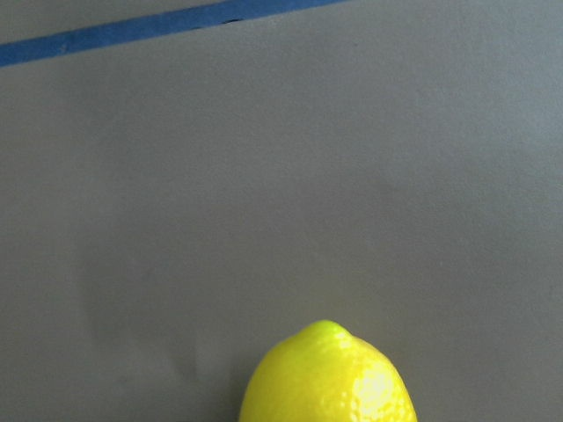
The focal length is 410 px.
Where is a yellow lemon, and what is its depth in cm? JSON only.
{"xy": [323, 375], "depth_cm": 13.4}
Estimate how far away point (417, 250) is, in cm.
18.5
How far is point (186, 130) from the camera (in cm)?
18.5
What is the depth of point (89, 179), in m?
0.184
